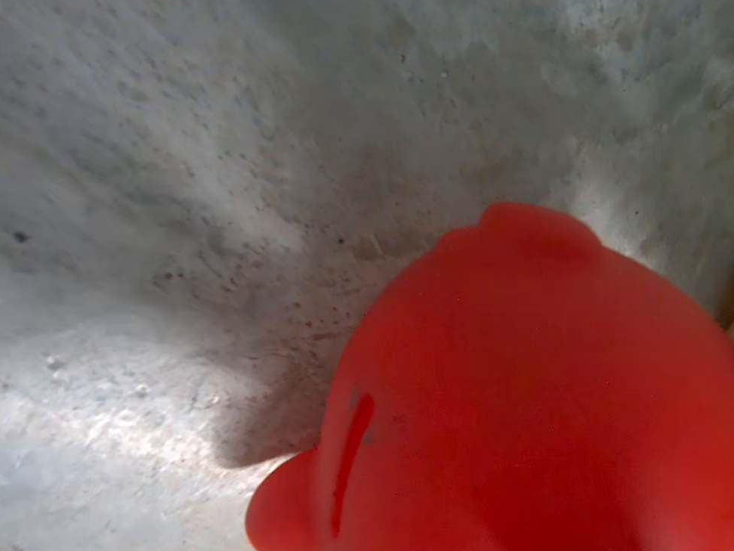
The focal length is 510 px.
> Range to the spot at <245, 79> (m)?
Approximately 0.121 meters
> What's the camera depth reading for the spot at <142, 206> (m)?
Approximately 0.120 meters
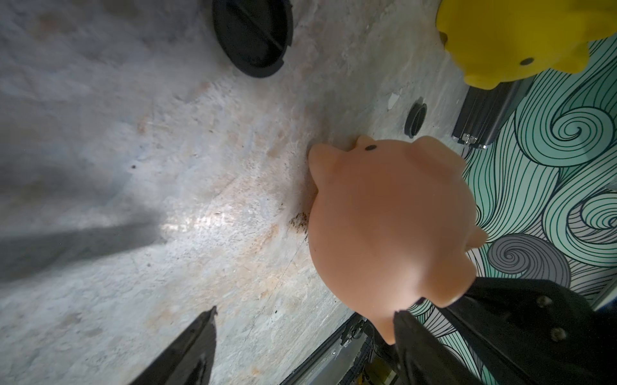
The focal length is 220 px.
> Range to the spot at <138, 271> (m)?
Approximately 0.101 meters
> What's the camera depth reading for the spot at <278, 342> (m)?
Approximately 0.257 meters
